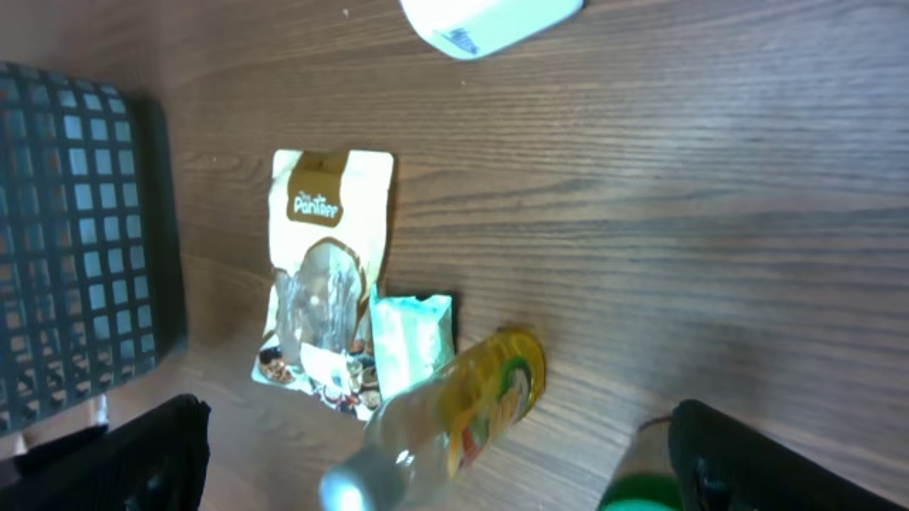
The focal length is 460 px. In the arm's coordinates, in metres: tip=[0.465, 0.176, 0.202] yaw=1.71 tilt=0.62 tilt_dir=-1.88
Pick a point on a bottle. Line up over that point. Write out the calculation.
Bottle: at (441, 420)
Spot straight below the gripper: (644, 262)
Offset right in the image ≈ -0.069 m
Offset up in the image ≈ -0.068 m
Image right, in the arm's axes = (cos(yaw), sin(yaw)) = (cos(1.71), sin(1.71)) = (-0.139, 0.990)
Image up, in the arm's axes = (-sin(yaw), cos(yaw)) = (-0.990, -0.139)
Move = offset right * image right + offset up * image up = -0.069 * (-0.139, 0.990) + (-0.068) * (-0.990, -0.139) = (0.077, -0.059) m
Goal = tip + move = (0.465, 0.176) + (0.077, -0.059) = (0.542, 0.117) m
Length of the move = sqrt(0.077^2 + (-0.059)^2) = 0.097 m
Lined up to begin with (within 0.02 m)? 0.097 >= 0.02, so no
